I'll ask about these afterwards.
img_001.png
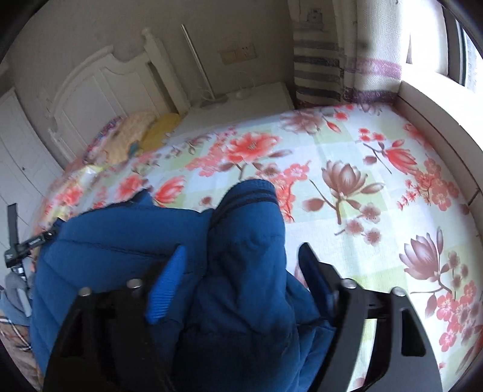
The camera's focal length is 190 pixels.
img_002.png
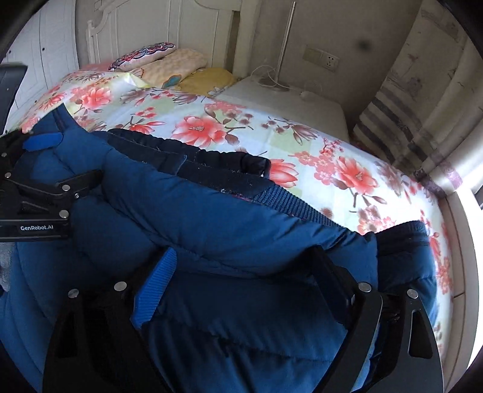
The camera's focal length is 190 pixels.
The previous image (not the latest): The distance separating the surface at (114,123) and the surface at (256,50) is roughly 33.7 in.
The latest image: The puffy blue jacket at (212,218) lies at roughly 4.0 in from the camera.
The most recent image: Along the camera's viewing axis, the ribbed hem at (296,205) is 4.9 in out.
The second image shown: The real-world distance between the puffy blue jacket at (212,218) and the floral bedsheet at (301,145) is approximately 7.7 in.
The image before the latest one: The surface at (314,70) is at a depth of 18.9 in.
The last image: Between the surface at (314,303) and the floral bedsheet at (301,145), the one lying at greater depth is the floral bedsheet at (301,145).
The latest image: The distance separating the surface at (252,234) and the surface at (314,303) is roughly 2.3 in.
